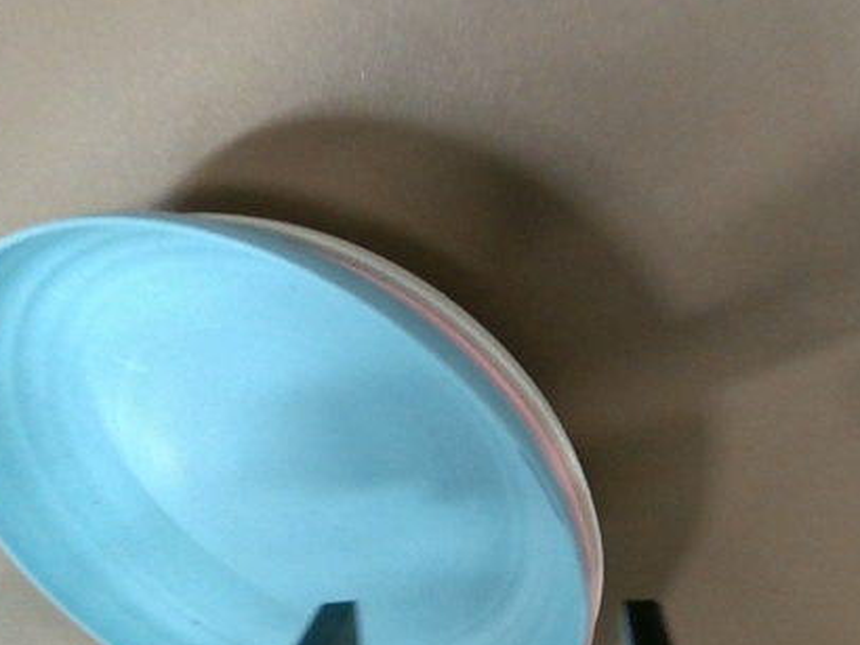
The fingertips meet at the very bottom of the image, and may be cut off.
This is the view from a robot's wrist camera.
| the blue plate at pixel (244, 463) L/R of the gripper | Left |
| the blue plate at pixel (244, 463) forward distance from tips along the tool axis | 8.2 cm |
